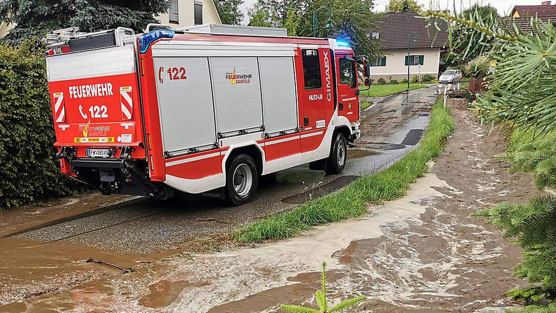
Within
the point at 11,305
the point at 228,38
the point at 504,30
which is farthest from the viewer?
the point at 228,38

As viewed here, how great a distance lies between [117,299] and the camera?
16.6 ft

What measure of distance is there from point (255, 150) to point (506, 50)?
26.7 feet

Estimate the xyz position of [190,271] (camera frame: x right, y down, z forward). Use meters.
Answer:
(-1.03, 1.35, 5.82)

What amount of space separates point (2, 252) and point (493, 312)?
6381mm

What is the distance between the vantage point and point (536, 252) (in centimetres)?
355

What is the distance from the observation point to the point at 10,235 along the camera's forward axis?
751cm

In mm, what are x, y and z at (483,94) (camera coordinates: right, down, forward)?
(703, -212, 1701)

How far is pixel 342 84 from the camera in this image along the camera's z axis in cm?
1211

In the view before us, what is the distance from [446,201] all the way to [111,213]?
6103mm

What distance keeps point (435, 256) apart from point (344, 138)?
6.38m

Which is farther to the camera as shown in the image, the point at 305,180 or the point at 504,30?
the point at 305,180

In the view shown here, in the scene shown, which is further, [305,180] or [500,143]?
[500,143]

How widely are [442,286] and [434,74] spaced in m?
53.8

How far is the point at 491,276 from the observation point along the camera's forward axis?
5.52m

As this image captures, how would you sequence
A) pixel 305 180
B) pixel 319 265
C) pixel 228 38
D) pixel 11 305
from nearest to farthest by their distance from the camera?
1. pixel 11 305
2. pixel 319 265
3. pixel 228 38
4. pixel 305 180

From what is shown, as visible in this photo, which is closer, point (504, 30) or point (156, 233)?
point (504, 30)

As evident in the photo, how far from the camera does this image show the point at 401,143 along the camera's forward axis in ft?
55.1

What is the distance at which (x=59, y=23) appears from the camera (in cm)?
1339

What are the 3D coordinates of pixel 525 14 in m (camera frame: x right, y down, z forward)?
(0.79, -0.45, 1.59)

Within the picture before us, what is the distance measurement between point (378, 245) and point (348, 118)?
6.23 m

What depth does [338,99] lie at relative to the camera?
11883 millimetres

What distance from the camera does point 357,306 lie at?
4676 millimetres
